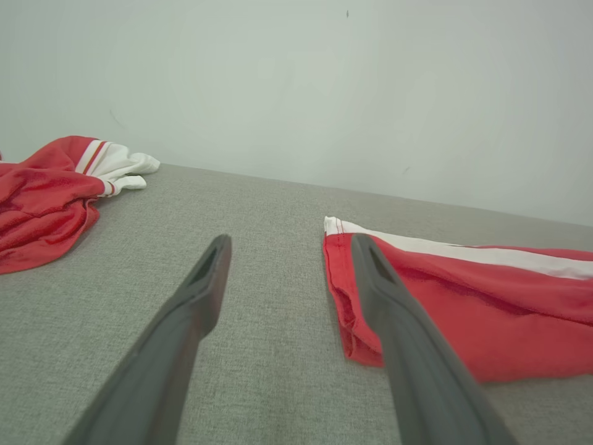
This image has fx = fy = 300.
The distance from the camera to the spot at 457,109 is 58 cm.
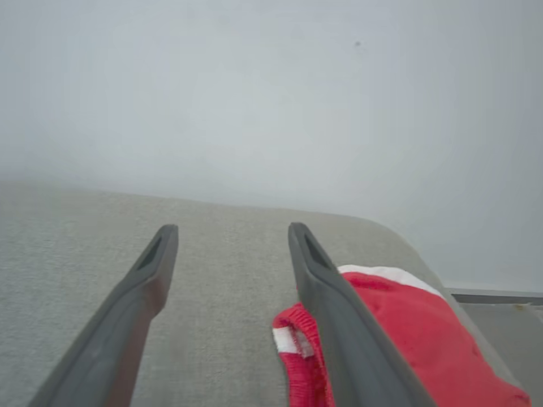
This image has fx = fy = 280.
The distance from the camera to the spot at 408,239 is 62 cm.
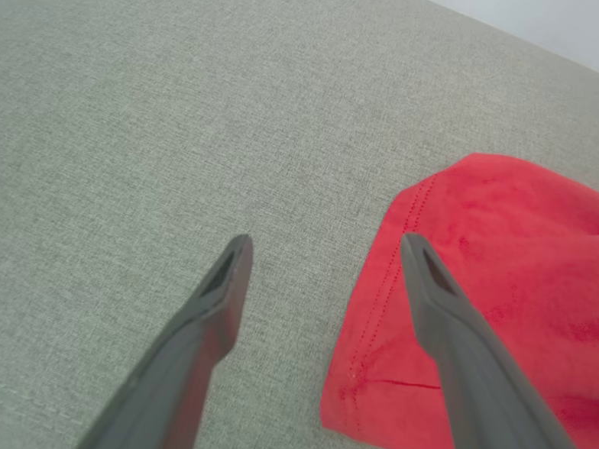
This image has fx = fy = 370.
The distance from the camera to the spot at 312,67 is 26 cm.
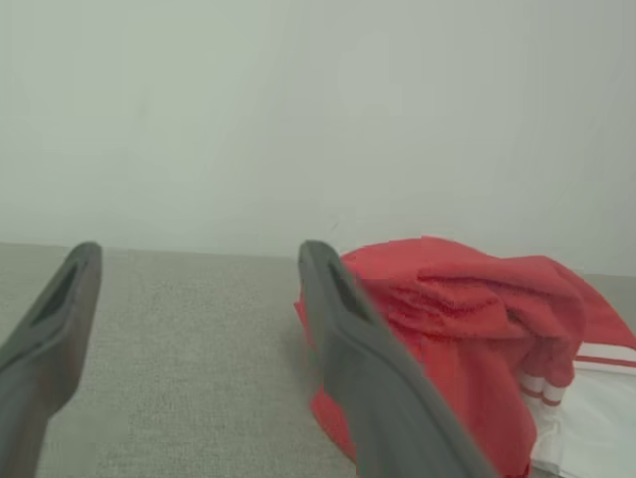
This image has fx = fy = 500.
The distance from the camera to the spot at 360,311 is 9 cm.
